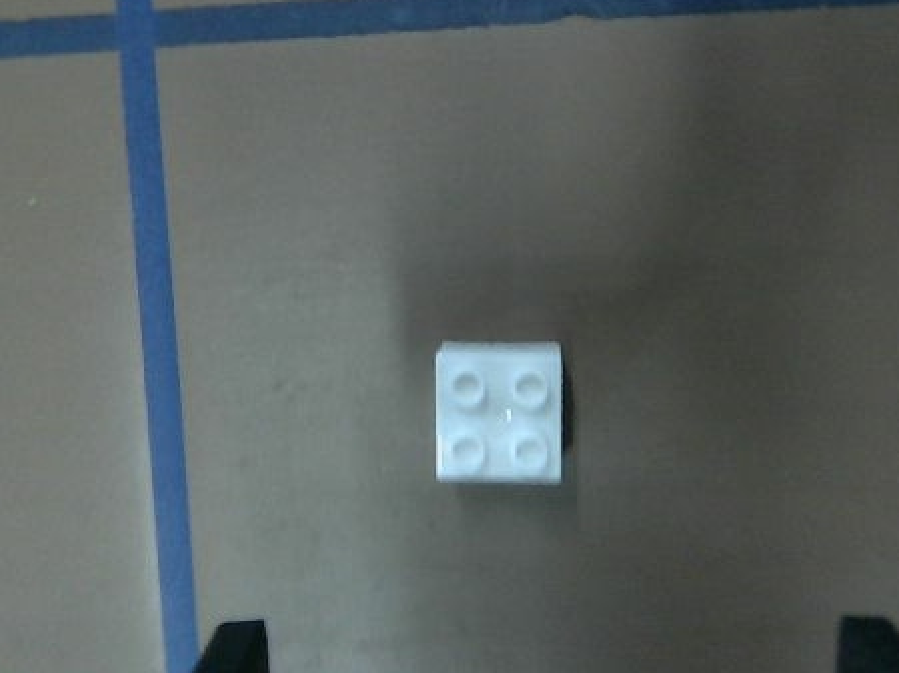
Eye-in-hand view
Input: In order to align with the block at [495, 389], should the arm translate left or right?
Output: left
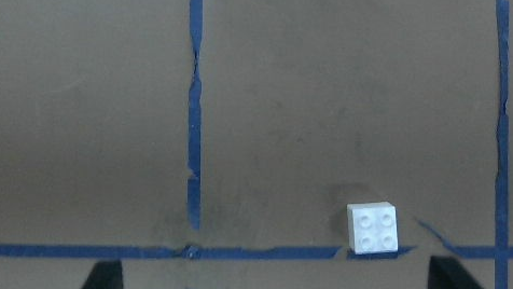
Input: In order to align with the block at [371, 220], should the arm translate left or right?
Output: right
